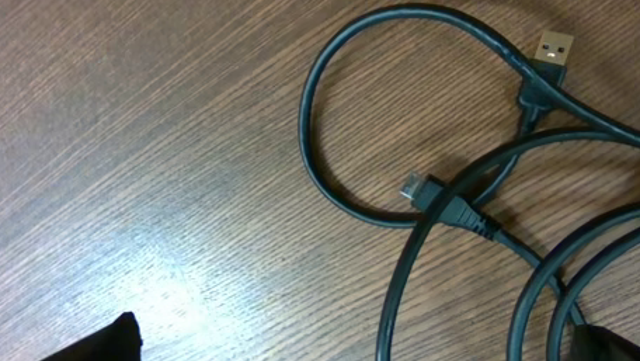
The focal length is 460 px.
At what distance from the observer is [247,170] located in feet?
0.76

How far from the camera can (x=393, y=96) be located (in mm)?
204

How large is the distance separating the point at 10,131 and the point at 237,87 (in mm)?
148

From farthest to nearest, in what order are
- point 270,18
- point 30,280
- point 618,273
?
1. point 30,280
2. point 270,18
3. point 618,273

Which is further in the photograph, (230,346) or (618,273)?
(230,346)

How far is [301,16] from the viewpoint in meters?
0.22

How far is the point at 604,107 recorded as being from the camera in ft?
0.58

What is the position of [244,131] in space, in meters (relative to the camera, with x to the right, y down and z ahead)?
(-0.036, -0.024, 0.230)

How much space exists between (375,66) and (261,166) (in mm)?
73

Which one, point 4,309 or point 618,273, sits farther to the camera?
point 4,309

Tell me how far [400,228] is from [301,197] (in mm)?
50

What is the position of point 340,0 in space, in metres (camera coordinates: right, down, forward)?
(0.010, -0.083, 0.210)

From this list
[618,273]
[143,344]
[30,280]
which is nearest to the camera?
[618,273]

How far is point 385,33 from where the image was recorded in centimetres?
20.4

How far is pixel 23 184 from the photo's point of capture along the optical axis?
27.9 centimetres

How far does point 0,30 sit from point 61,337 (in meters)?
0.18

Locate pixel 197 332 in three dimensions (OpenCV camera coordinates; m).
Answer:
(-0.064, 0.080, 0.246)

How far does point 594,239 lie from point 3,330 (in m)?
0.33

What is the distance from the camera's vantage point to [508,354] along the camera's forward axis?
0.18 metres

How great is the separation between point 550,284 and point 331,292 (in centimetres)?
9.9

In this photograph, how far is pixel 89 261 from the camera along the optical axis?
0.875ft

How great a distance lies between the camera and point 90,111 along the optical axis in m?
0.26

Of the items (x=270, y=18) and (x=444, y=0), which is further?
(x=270, y=18)
